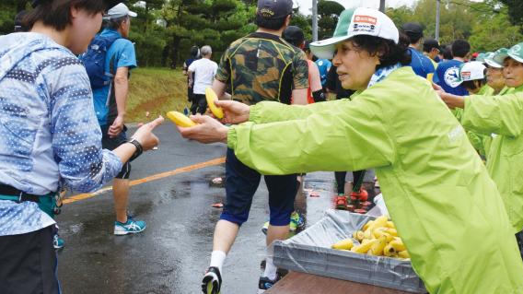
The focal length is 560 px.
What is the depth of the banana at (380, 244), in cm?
336.7
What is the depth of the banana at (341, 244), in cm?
366.3
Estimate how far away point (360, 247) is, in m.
3.45
